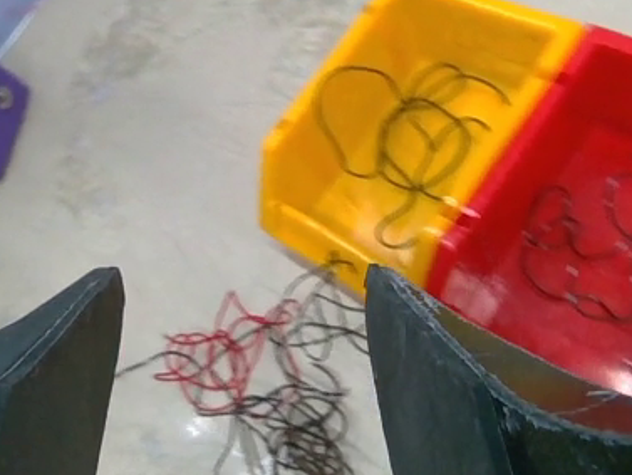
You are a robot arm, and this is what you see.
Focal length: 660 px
The depth at the point at (426, 83) is 0.449 metres.
Relative to the camera, the point at (36, 341) sits at a depth of 0.094 metres.
Between the point at (160, 220) and the point at (213, 438), the nearer to the camera turns out to be the point at (213, 438).
Looking through the camera, the point at (379, 54) is about 0.415 metres away.
Measured from the camera, the closer of the point at (61, 323) and the point at (389, 14) is the point at (61, 323).
